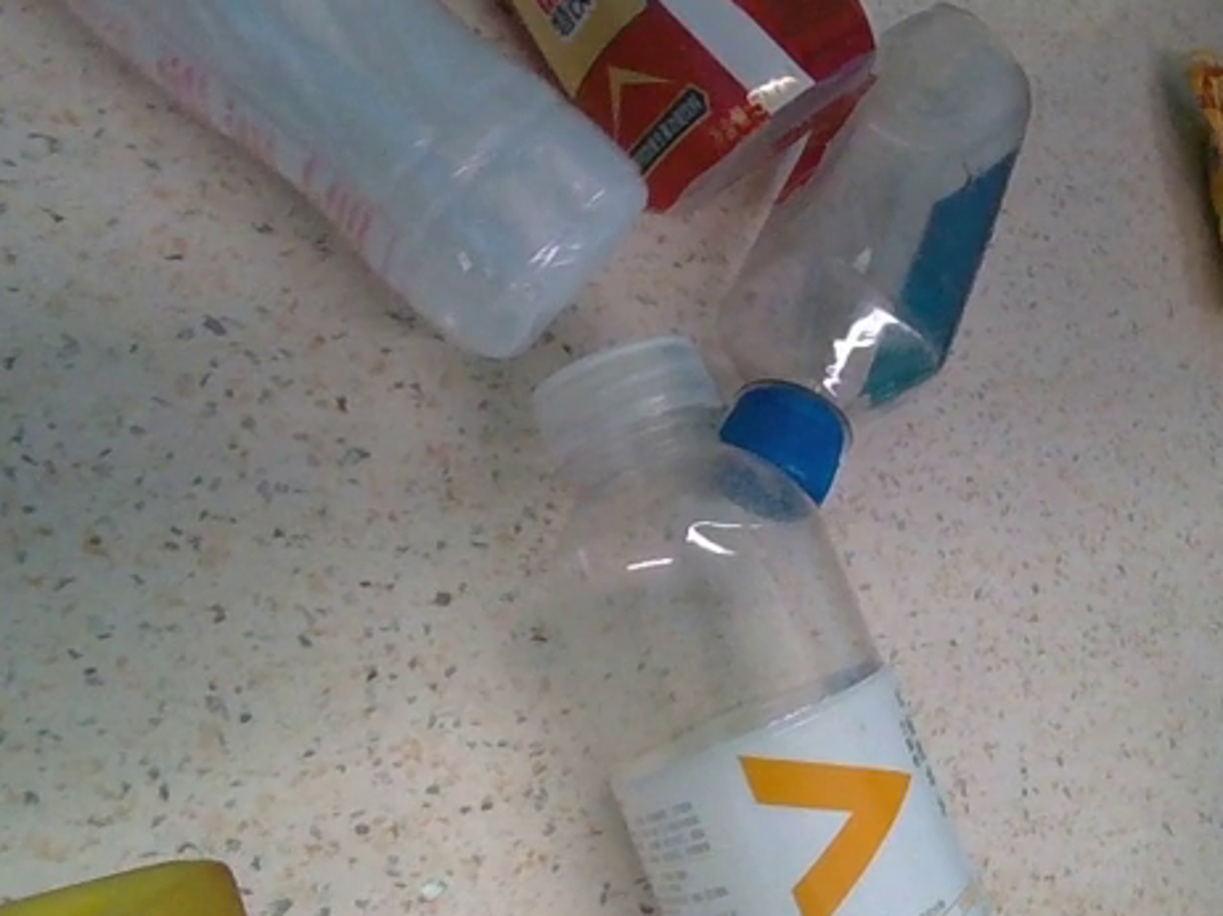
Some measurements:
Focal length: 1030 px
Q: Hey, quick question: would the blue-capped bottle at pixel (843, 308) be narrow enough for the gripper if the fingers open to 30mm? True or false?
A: false
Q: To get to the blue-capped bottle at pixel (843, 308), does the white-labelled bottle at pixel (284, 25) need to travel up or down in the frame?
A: down
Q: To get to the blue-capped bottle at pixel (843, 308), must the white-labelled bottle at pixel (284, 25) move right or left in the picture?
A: right
